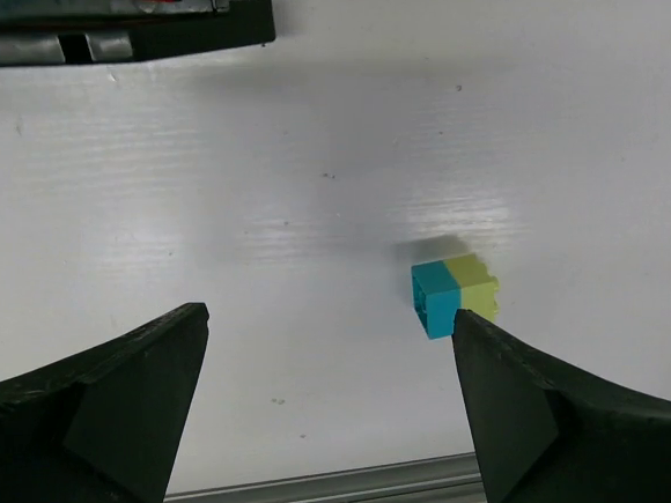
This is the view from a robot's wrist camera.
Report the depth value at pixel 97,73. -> 20.4 cm
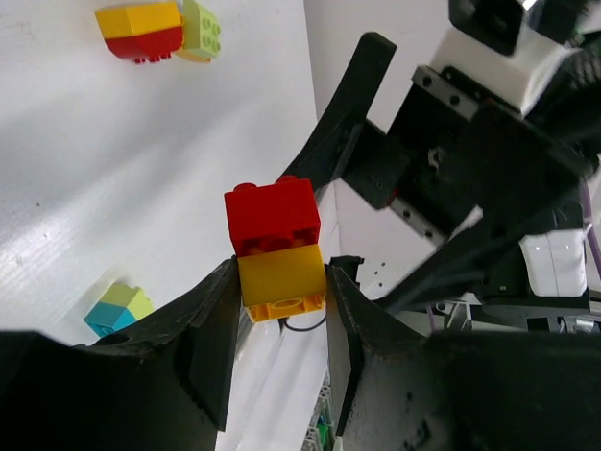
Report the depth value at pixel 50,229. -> 27.0 cm
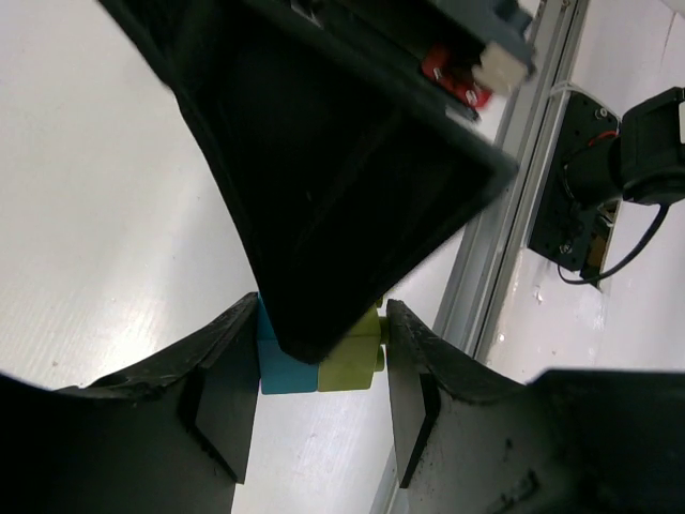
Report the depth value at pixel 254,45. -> 8.0 cm
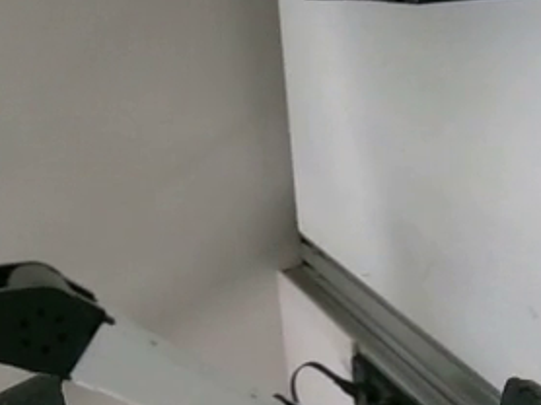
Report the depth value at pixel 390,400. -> 71.4 cm
